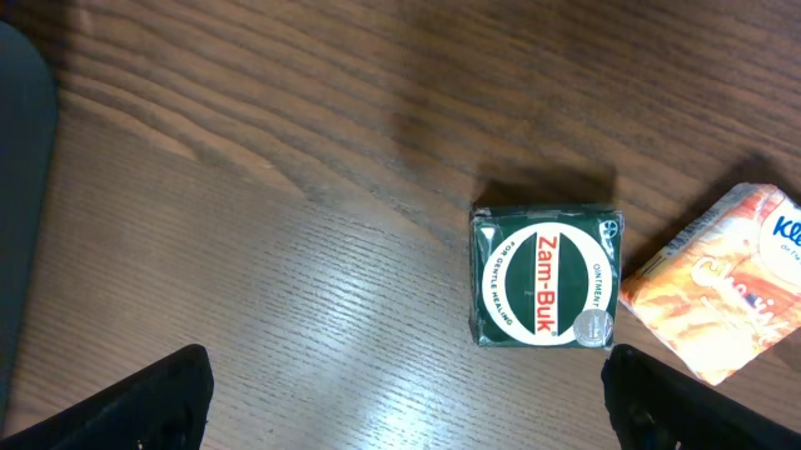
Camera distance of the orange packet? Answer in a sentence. From where the picture was taken, the orange packet is about 16.6 centimeters away.
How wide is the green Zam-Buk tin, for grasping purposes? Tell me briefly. Width-wise, the green Zam-Buk tin comes in at 6.2 centimeters.
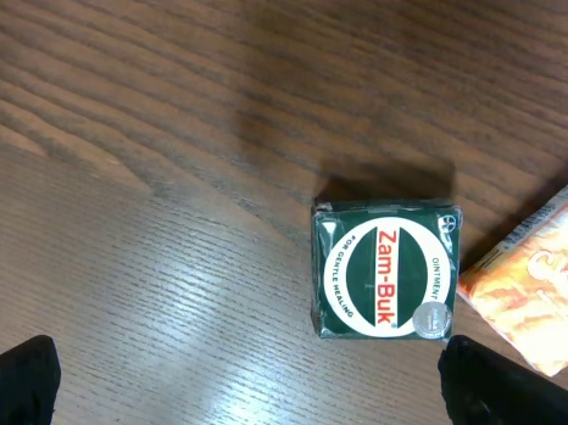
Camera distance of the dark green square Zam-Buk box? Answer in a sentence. From where the picture was taken, the dark green square Zam-Buk box is about 17.2 centimeters away.
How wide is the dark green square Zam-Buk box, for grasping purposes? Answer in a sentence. Width-wise, the dark green square Zam-Buk box comes in at 6.2 centimeters.
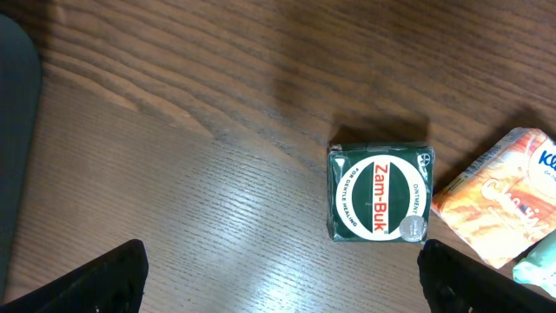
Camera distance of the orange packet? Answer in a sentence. From where the picture was taken, the orange packet is about 16.6 centimeters away.
